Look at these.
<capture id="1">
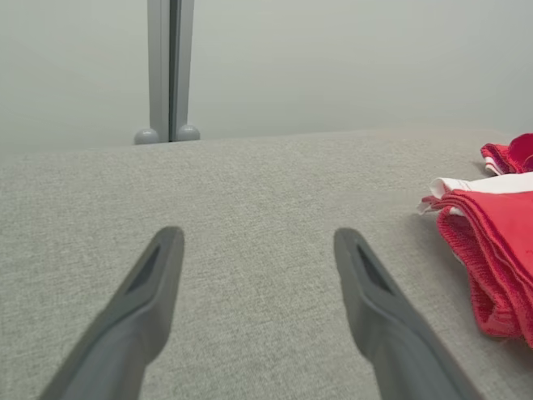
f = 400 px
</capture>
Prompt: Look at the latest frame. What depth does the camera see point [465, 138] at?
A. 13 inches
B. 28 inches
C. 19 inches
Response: C

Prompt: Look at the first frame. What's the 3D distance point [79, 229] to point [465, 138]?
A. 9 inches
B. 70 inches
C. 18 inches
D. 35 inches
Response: C

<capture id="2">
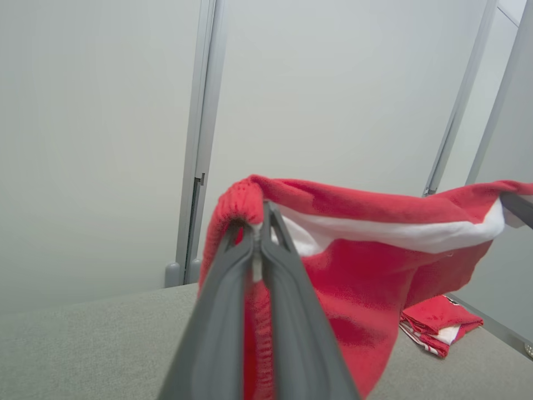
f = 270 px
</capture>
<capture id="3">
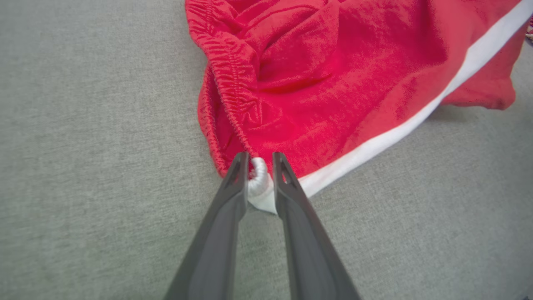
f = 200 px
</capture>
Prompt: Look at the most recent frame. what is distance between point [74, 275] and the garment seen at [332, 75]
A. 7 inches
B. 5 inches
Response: A

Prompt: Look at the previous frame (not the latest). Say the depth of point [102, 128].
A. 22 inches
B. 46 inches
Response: A

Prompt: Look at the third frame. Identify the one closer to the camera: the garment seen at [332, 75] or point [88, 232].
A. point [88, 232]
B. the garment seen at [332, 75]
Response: A

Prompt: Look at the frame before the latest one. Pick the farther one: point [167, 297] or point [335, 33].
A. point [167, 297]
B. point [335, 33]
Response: B

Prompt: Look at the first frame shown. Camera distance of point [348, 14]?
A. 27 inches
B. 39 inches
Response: A

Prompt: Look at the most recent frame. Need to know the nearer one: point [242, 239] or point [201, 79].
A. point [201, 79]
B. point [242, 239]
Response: B

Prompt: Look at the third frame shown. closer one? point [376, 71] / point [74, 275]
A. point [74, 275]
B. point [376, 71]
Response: A

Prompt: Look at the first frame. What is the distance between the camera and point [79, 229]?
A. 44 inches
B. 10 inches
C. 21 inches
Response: B

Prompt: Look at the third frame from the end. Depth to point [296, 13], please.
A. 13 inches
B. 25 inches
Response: B

